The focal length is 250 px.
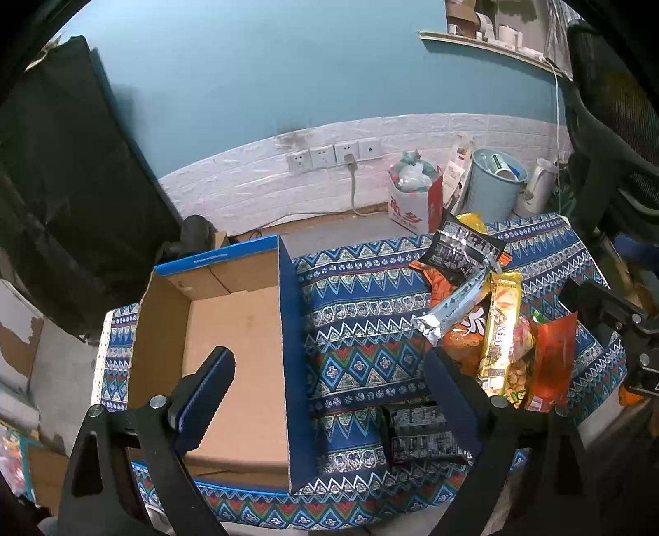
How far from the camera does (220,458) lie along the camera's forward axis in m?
0.270

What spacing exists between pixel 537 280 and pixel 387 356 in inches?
13.04

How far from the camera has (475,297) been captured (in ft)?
0.904

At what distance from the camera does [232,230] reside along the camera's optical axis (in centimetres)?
102.9

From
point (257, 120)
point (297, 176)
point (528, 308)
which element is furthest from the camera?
point (297, 176)

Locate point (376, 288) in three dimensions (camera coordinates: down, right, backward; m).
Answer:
(0.017, 0.077, -0.392)

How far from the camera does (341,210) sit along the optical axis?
1.033 m

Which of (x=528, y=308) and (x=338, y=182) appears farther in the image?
(x=338, y=182)

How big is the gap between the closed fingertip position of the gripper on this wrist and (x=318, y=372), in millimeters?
214

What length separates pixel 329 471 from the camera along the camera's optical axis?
0.242m

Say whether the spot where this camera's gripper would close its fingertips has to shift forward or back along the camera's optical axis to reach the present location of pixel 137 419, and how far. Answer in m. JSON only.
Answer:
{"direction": "back", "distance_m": 0.077}

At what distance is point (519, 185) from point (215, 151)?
1092 mm

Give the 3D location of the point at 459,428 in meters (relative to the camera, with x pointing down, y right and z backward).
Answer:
(0.052, 0.045, -0.067)

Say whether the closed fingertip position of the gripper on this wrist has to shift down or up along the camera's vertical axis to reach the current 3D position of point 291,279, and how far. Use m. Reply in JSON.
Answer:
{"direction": "up", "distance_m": 0.033}

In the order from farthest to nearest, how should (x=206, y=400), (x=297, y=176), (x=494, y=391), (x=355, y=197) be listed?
(x=355, y=197)
(x=297, y=176)
(x=494, y=391)
(x=206, y=400)

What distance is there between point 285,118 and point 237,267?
0.601 m

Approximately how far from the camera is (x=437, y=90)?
636mm

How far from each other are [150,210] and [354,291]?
800mm

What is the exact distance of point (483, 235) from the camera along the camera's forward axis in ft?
0.989

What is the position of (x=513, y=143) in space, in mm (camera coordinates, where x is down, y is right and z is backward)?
(-597, 827, -779)

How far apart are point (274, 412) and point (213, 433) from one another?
0.105 m

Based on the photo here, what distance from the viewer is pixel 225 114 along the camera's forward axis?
645mm

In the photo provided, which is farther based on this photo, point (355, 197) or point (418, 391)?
point (355, 197)

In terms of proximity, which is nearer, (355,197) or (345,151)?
(345,151)

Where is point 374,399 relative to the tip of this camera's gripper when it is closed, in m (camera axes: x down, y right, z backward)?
(0.118, 0.059, -0.157)

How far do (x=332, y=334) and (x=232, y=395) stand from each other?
177 millimetres

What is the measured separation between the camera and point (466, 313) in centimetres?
27.5
